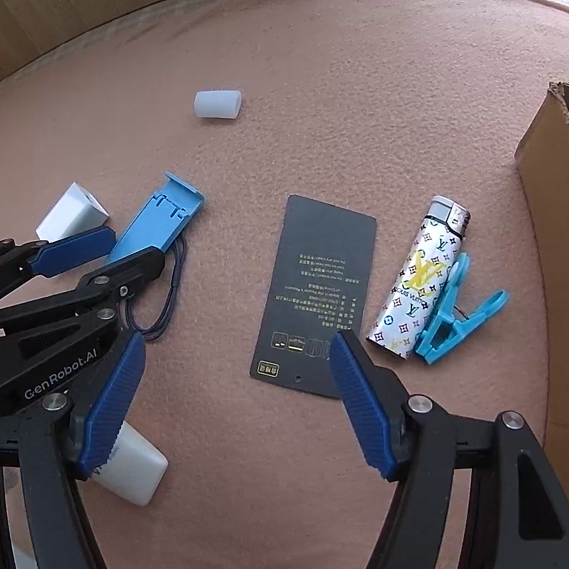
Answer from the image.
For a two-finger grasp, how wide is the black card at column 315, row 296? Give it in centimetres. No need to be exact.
5 centimetres

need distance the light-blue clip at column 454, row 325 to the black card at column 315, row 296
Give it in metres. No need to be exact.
0.07 metres

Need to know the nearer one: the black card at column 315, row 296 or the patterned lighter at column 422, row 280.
the patterned lighter

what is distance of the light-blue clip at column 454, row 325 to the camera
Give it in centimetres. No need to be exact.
13 centimetres

